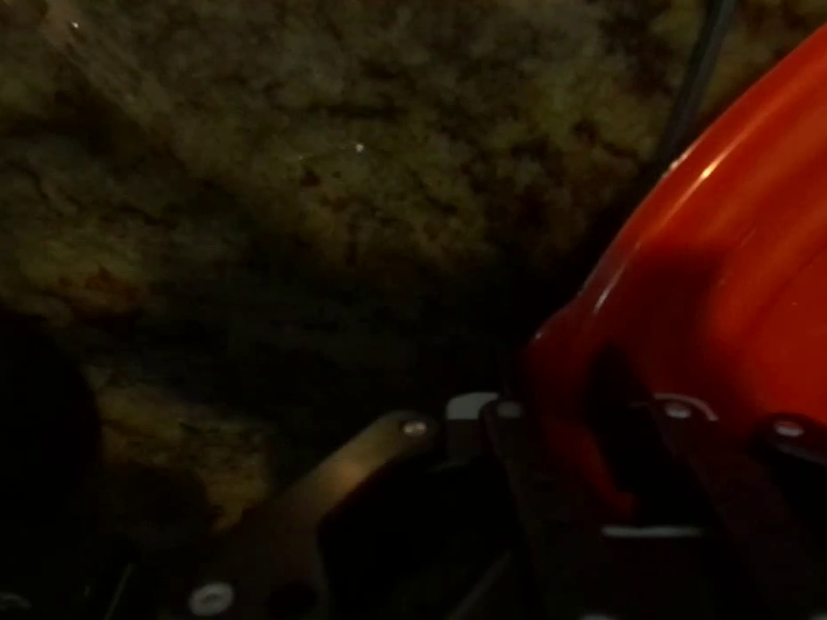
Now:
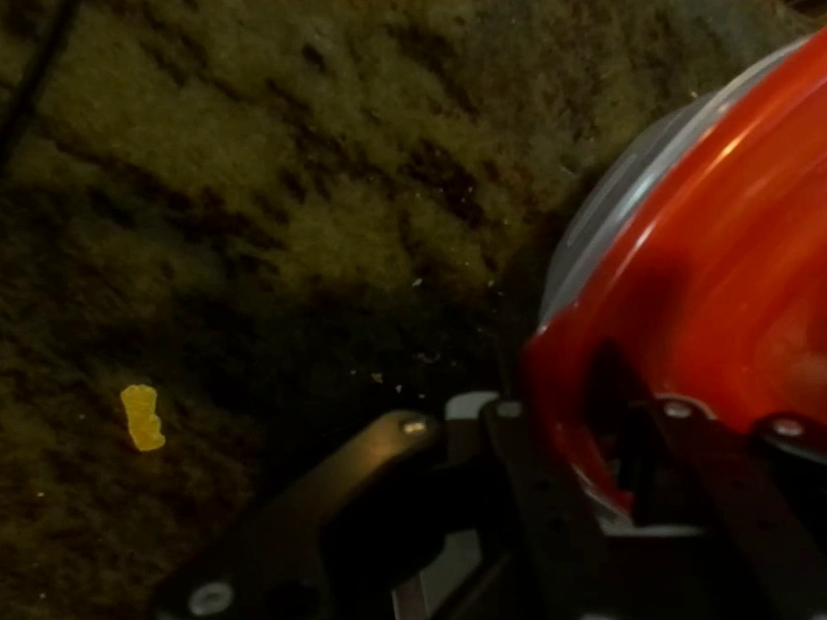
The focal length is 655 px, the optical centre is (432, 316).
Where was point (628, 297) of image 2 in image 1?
moved
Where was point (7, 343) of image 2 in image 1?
hidden
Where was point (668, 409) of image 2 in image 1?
on the gripper
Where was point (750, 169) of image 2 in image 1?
moved
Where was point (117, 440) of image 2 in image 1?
hidden
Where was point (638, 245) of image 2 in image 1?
moved
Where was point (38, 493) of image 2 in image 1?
hidden
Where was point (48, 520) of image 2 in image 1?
hidden
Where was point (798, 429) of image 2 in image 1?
on the gripper
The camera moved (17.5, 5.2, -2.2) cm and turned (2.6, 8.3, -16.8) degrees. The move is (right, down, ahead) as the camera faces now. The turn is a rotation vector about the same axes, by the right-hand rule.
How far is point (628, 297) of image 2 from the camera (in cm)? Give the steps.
In image 1: it moved, so can't triangulate
Depth ≈ 15.9 cm
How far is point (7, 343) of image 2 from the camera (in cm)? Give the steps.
In image 1: hidden, so can't triangulate
Depth ≈ 25.2 cm
